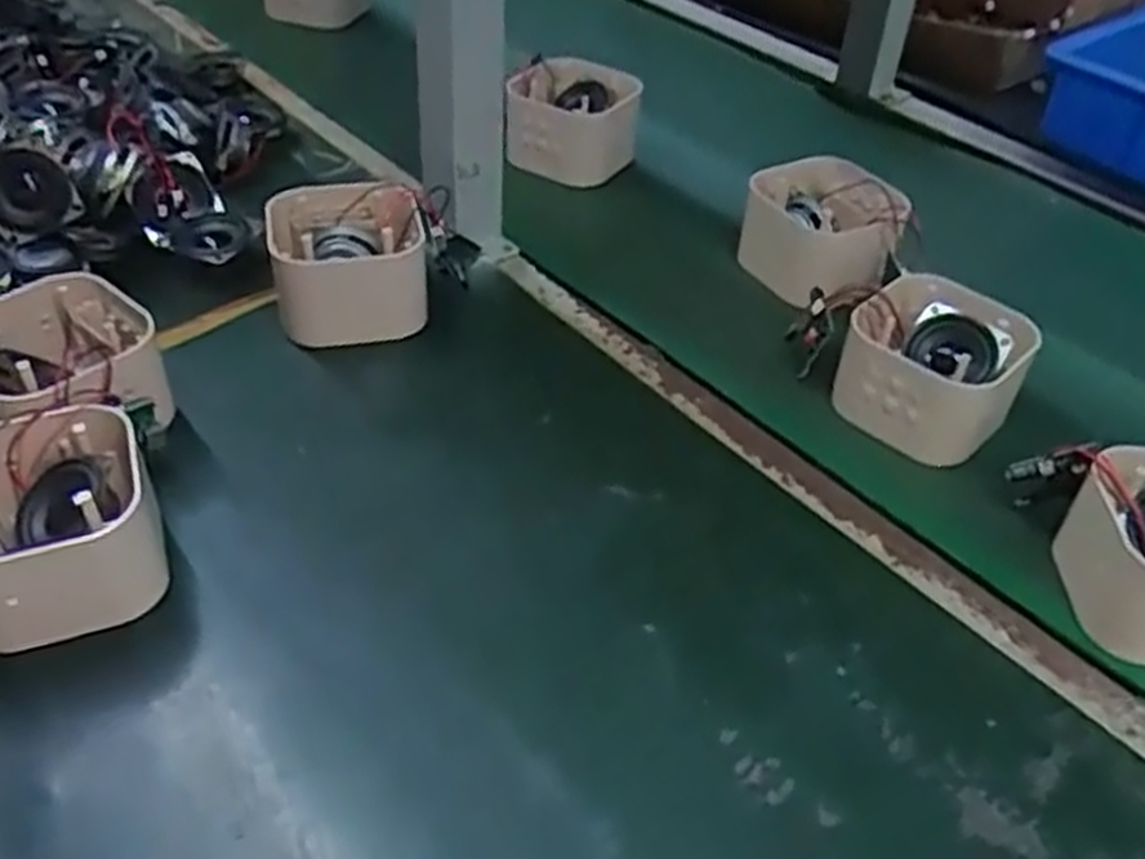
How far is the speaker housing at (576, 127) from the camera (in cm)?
79.9
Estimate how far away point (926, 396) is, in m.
0.550
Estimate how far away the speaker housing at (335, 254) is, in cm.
61.6
